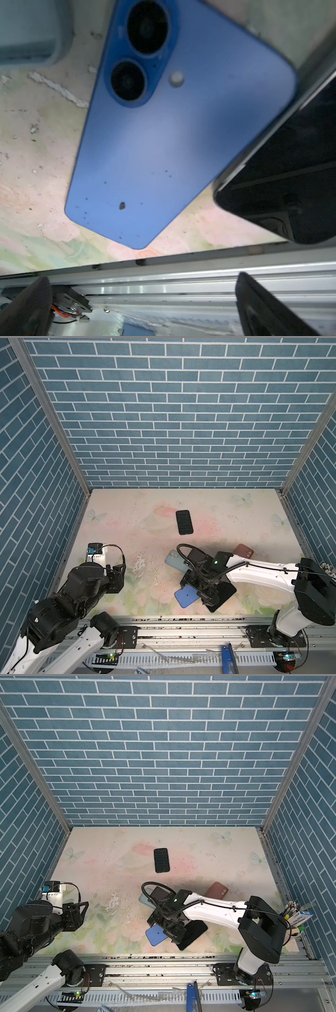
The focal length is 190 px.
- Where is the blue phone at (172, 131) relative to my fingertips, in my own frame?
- 1.6 centimetres right, 6.5 centimetres up, 2.5 centimetres forward.
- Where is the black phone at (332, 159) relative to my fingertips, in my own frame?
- 8.2 centimetres right, 5.7 centimetres up, 1.2 centimetres forward.
